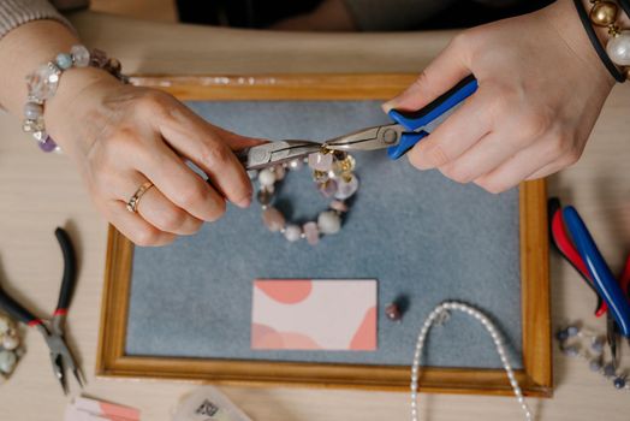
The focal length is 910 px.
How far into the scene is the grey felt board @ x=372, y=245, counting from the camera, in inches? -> 25.7 inches.
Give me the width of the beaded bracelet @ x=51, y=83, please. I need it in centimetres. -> 7.3 centimetres.
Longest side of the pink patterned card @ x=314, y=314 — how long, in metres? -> 0.088 metres.
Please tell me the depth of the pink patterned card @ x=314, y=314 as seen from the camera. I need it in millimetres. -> 647 millimetres.
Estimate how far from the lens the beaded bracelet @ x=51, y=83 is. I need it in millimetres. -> 618 millimetres.
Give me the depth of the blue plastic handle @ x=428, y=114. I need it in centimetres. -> 57.9 centimetres.
